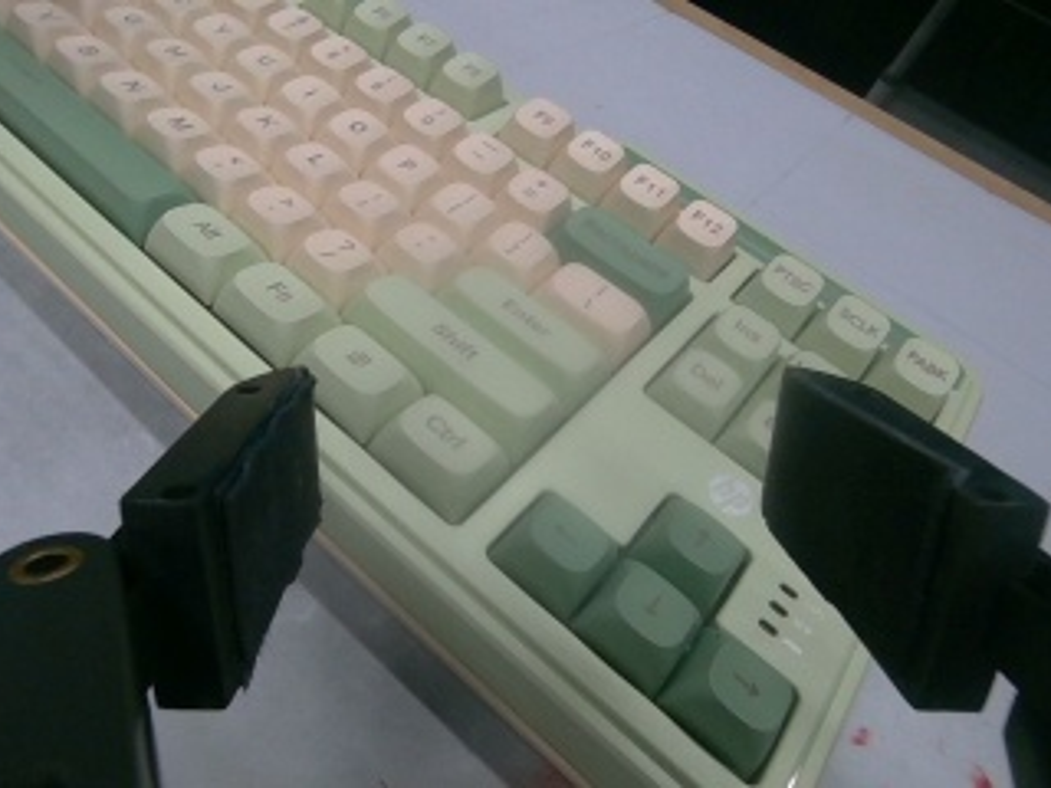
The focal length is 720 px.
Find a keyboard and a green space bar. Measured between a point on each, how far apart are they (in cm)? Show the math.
Keyboard: at (280, 178), depth ≈ 17.6 cm
Green space bar: at (67, 132), depth ≈ 16.4 cm
Difference across the image ≈ 4.7 cm
Depth difference = 17.6 - 16.4 = 1.2 cm
Straight-line distance = sqrt(difference across the image^2 + depth difference^2) = sqrt(4.7^2 + 1.2^2) = 4.9 cm
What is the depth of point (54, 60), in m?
0.183
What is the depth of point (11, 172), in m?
0.163
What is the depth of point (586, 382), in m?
0.155
